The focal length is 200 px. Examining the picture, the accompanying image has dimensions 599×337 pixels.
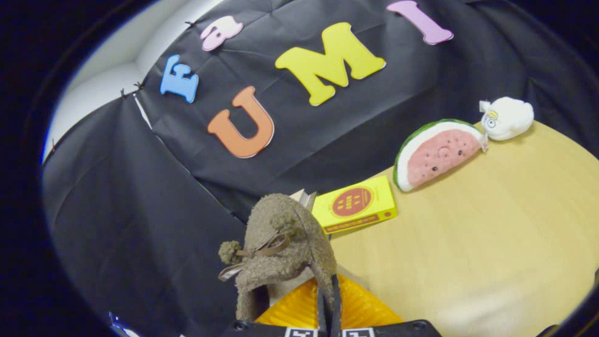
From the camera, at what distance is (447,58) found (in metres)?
0.503

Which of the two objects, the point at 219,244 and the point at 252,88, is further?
the point at 219,244

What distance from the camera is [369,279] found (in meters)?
0.344

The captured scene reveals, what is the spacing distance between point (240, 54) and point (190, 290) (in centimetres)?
131.1

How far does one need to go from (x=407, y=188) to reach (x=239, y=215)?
0.936 m

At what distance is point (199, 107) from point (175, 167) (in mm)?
401

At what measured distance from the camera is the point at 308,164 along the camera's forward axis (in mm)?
879

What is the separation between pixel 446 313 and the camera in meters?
0.161

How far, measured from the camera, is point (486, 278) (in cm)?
16.0

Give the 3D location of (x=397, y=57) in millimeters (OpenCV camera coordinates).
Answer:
(347, -520, 580)

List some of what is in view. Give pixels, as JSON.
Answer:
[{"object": "fuzzy brown shoe", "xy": [281, 246]}]

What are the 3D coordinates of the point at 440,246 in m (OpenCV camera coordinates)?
(0.284, 0.182, 0.297)

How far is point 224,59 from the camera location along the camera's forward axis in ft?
2.442

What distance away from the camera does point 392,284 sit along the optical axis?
0.977 ft

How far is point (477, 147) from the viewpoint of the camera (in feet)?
1.249

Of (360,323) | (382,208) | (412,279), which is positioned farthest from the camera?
(382,208)

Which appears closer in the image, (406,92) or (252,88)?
(406,92)

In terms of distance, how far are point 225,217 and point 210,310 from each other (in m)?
0.639
